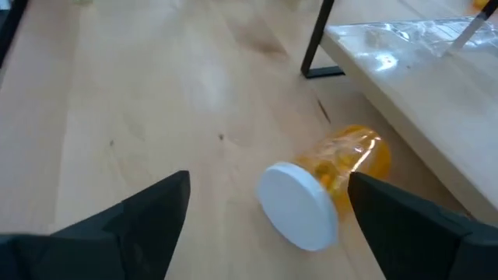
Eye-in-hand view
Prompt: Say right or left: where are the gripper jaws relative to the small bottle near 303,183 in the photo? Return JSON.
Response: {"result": "left"}

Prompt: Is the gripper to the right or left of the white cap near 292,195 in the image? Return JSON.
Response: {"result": "left"}

